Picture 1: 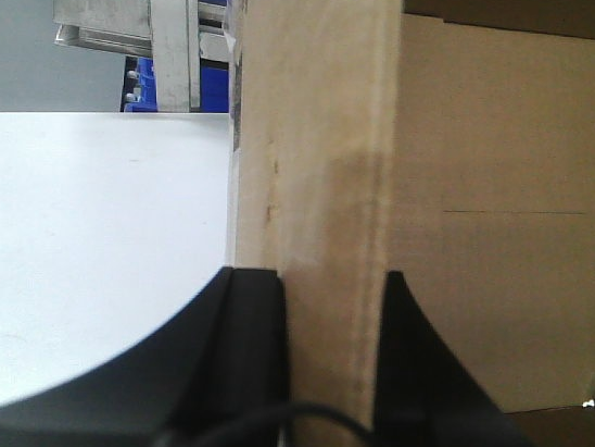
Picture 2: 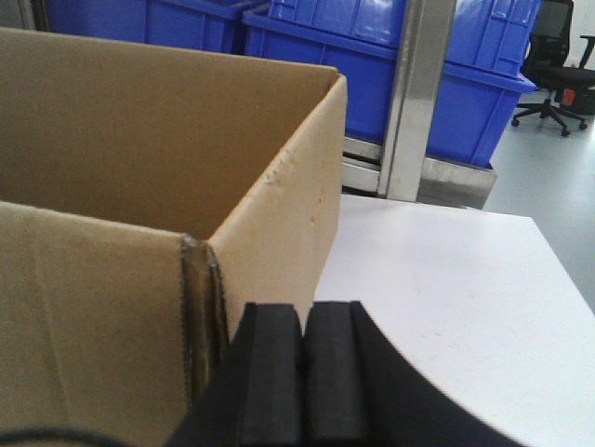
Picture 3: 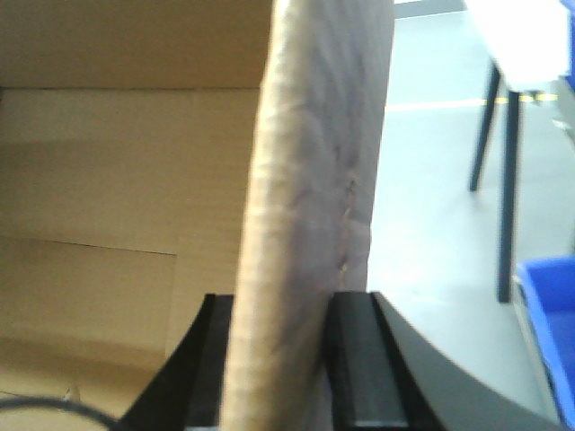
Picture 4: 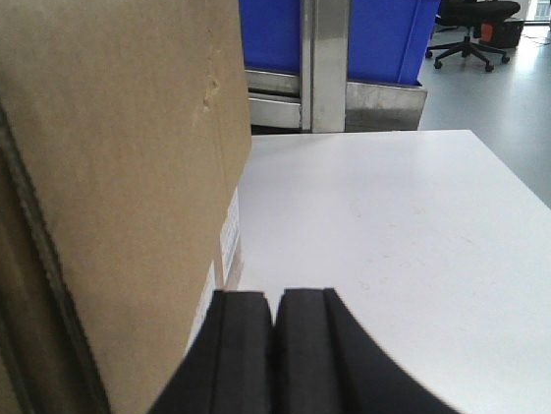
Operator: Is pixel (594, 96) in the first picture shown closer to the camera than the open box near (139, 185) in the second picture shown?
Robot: Yep.
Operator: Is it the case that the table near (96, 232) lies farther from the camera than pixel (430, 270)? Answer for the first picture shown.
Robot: Yep.
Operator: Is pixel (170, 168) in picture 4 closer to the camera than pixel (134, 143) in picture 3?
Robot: Yep.
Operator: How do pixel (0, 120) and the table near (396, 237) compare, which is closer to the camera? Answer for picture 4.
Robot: pixel (0, 120)
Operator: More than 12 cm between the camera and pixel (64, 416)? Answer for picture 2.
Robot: Yep.
